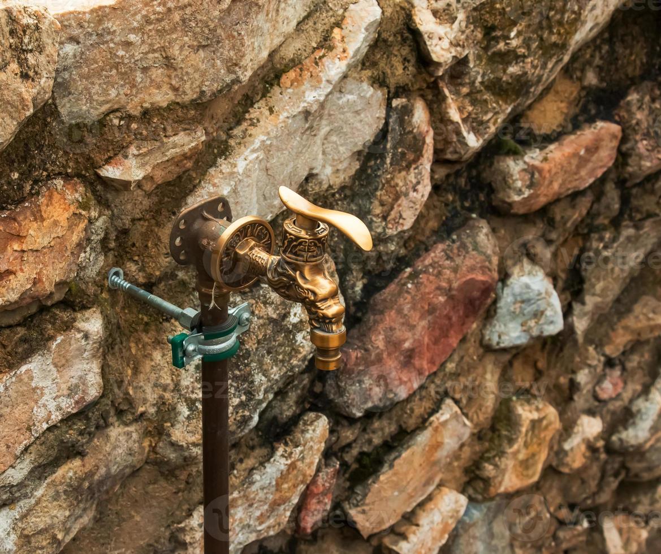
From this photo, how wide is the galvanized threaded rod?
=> 0.009 meters.
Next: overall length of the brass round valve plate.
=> 0.059 meters.
